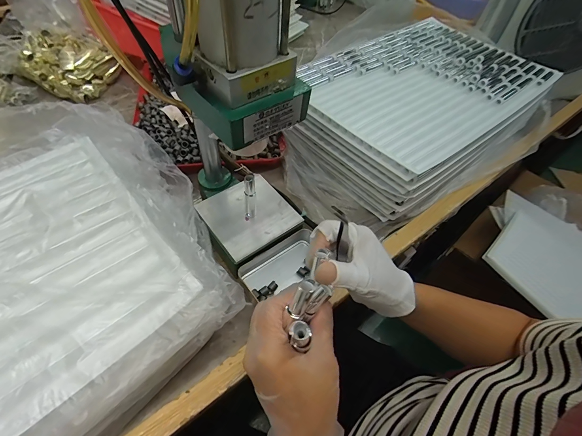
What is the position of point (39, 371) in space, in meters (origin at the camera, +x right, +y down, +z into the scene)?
(-0.209, 0.128, 0.247)

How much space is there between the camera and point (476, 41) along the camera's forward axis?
0.67 metres

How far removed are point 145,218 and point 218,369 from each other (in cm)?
19.5

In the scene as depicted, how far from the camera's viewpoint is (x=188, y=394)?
32.8 cm

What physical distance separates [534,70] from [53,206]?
2.797ft

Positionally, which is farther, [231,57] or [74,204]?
[74,204]

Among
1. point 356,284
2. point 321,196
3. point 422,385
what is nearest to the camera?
point 356,284

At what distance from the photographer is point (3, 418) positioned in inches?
8.97

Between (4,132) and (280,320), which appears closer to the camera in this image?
(280,320)

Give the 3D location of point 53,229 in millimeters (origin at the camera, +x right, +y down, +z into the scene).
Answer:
(-260, 12, 324)

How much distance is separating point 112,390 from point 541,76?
2.785ft

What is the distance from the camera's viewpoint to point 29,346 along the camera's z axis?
255 mm

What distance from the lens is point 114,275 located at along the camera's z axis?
297 mm

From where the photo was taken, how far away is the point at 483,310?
1.184 feet

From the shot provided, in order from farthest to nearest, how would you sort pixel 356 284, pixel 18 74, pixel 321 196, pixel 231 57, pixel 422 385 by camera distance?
pixel 18 74
pixel 321 196
pixel 422 385
pixel 356 284
pixel 231 57

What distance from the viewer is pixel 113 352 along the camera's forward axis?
25.7 cm

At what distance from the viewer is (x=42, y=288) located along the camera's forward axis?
28.4 centimetres

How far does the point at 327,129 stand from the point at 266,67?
253 mm

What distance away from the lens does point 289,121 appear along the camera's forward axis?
295 mm

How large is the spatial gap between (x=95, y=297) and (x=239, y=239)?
18.6cm

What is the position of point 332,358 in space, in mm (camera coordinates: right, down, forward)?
(35, 118, 249)

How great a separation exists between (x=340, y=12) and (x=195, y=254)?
3.692 feet

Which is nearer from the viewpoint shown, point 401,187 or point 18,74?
point 401,187
